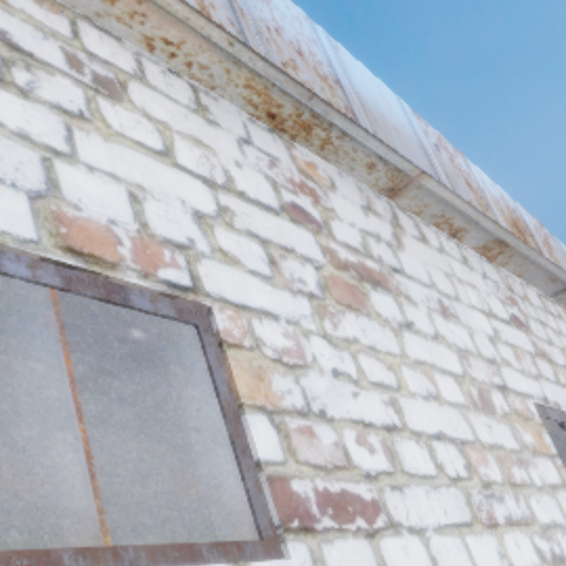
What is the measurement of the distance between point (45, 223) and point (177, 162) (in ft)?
3.51

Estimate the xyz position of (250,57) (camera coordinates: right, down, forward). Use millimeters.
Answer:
(-217, -1133, 3918)

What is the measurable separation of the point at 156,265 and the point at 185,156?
2.84ft

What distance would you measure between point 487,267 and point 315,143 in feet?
8.62

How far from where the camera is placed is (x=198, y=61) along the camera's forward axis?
380 cm

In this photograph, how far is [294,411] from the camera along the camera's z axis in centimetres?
279

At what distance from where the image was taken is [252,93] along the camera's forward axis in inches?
162

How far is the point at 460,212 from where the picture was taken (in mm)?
5946

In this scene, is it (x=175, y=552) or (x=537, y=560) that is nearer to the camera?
(x=175, y=552)

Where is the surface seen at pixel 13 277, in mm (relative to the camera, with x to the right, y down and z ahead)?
(-843, -23, 2040)

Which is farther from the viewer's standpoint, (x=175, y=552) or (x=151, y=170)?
(x=151, y=170)

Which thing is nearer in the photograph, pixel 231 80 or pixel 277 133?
pixel 231 80

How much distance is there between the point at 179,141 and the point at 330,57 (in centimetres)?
195

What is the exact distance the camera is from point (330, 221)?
4.29 metres

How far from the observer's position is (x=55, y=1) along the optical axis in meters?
3.20

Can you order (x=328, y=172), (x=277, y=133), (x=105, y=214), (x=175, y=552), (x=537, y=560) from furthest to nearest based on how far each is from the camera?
(x=328, y=172) → (x=277, y=133) → (x=537, y=560) → (x=105, y=214) → (x=175, y=552)

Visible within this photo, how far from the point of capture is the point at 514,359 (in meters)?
5.69

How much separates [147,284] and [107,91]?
1.05 metres

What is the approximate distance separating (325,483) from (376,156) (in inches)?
111

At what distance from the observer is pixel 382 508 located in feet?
9.50

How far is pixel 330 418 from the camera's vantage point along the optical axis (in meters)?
2.99

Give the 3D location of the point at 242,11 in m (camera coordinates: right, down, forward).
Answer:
(-0.27, -1.41, 4.08)

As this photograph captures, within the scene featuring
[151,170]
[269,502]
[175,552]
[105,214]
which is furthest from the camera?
[151,170]
